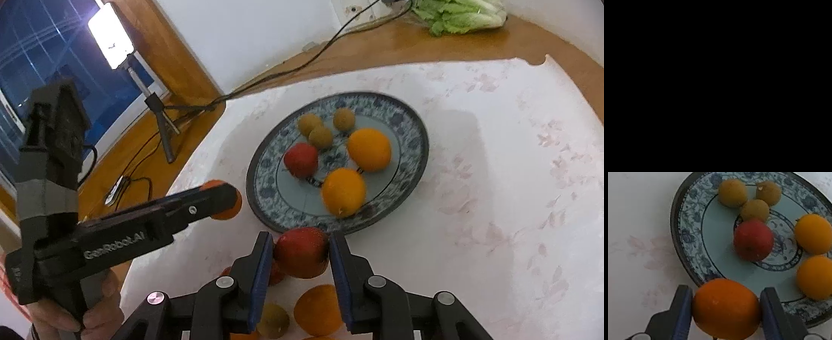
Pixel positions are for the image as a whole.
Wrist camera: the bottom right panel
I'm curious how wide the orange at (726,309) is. 31 millimetres.
